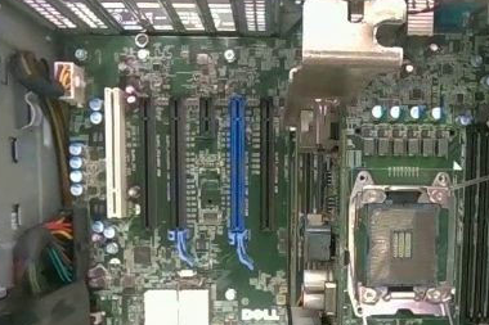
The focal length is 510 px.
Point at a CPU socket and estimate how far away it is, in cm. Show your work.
Pixel: (394, 216)
Endpoints: (400, 185), (400, 310)
Apparent size = 310 - 185 = 125 px
Physical size ≈ 8.7 cm
Depth = focal length * physical size / apparent size = 510 * 8.7 / 125 = 35.5 cm
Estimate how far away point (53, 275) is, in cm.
31.2
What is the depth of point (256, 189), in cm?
35.1
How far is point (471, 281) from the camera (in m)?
0.36
